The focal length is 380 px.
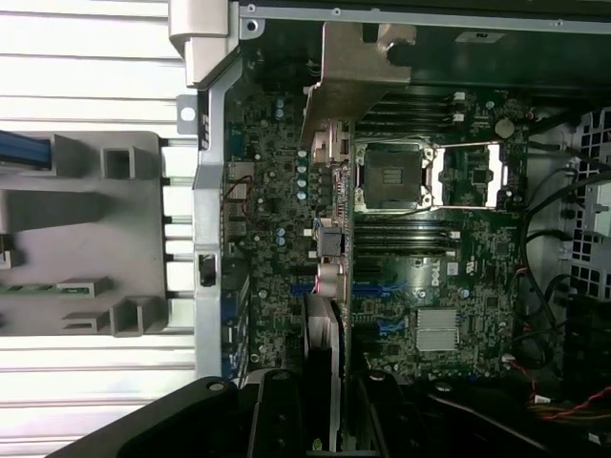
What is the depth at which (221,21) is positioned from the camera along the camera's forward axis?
0.704 ft

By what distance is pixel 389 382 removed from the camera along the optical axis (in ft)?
0.340

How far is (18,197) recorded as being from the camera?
0.256 m

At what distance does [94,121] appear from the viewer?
1.242 ft

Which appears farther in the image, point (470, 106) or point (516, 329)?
point (516, 329)

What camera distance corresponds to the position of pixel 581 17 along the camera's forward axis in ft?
0.744

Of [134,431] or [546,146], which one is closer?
[134,431]

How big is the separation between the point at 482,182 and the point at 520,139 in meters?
0.060

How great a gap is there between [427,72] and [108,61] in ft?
1.022

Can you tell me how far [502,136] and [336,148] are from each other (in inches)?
12.31

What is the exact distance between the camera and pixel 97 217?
38.2 centimetres

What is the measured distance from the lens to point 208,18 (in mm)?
214

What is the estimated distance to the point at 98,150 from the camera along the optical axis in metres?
0.376

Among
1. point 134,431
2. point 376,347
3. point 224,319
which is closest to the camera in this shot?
point 134,431

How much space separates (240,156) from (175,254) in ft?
0.412

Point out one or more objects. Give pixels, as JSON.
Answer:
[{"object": "gpu", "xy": [330, 286]}]

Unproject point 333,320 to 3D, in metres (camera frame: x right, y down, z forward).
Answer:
(0.010, 0.030, 0.132)

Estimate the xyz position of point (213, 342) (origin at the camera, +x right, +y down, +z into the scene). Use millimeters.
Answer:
(-57, 67, 233)
